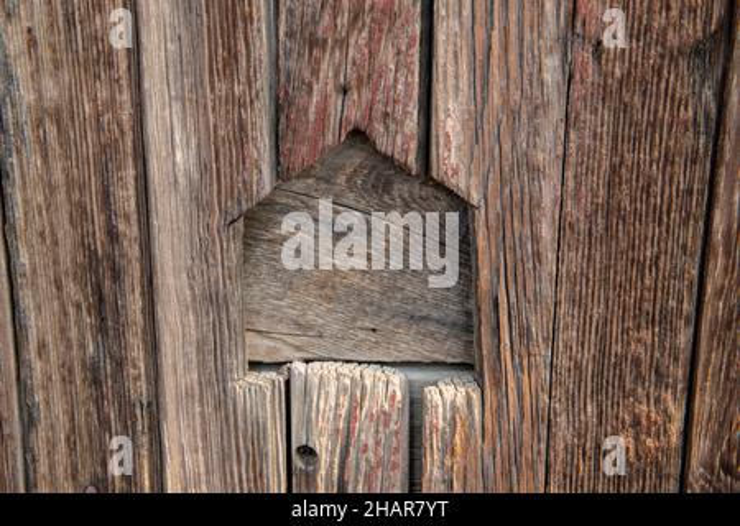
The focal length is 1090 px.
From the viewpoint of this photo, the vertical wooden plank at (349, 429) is 87.6 cm away.
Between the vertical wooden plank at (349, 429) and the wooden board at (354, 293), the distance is 11.0 cm.
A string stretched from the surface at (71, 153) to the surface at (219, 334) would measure 18.1 cm.
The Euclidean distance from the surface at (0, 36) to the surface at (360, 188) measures 29.8 cm.
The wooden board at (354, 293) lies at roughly 86.9 cm from the camera.
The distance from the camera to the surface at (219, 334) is 86.3 cm.
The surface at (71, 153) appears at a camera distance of 84.3 cm.
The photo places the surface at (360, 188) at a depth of 84.7 cm.
